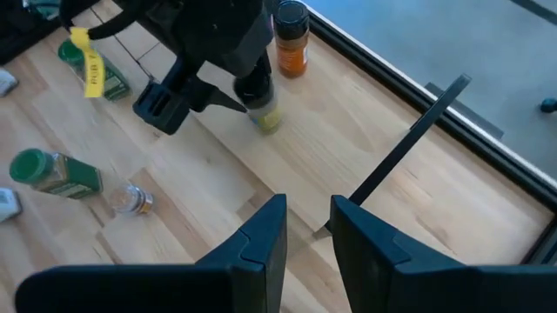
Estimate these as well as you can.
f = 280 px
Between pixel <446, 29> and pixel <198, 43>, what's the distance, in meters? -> 1.626 meters
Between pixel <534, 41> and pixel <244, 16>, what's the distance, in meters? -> 1.799 meters
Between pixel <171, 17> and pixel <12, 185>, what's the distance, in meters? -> 0.458 meters
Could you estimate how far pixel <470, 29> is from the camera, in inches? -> 56.1 inches
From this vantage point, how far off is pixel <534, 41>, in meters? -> 1.380 meters
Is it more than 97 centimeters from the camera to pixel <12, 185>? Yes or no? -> No
